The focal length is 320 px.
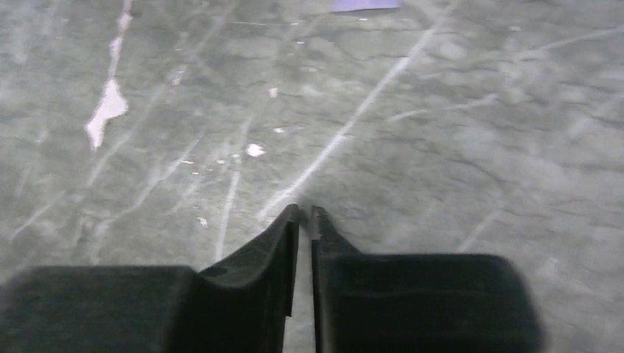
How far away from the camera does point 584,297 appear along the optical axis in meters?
0.140

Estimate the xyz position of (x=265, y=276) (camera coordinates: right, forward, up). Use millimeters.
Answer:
(-12, 71, -23)

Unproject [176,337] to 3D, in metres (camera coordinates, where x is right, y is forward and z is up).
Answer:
(-0.016, 0.035, -0.018)

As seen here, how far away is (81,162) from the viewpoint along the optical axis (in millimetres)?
170

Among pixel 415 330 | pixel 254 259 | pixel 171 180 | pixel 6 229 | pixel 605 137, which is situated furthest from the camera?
pixel 6 229

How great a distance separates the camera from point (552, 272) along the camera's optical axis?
140 mm

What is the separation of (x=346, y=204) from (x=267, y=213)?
0.039 metres

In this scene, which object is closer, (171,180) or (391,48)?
(391,48)

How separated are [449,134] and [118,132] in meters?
0.163

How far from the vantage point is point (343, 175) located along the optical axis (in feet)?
0.490

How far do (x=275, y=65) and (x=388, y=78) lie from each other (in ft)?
0.170

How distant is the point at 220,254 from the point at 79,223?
0.274ft

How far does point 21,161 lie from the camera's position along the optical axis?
0.176m

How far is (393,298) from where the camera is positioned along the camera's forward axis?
0.104 ft

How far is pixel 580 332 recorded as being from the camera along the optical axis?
14.2 centimetres

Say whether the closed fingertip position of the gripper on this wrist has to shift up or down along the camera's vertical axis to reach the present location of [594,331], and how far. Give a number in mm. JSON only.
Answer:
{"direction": "down", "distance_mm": 51}

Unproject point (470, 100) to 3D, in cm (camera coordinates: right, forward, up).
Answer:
(6.6, 13.7, 3.2)

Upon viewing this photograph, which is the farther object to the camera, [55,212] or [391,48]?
[55,212]

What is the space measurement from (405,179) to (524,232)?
0.187ft

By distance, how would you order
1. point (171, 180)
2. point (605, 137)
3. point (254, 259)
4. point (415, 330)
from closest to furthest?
point (415, 330) → point (254, 259) → point (605, 137) → point (171, 180)

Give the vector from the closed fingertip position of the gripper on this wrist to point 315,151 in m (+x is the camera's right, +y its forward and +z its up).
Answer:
(0.005, 0.001, 0.030)

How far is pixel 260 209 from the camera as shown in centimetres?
15.8

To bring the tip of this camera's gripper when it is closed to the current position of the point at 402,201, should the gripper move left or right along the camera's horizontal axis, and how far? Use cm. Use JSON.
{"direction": "right", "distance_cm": 4.4}

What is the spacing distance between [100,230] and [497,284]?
0.198 metres

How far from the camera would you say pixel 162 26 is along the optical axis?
15.4 centimetres

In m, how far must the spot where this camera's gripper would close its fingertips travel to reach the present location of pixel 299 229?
0.010

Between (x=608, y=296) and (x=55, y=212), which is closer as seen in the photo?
(x=608, y=296)
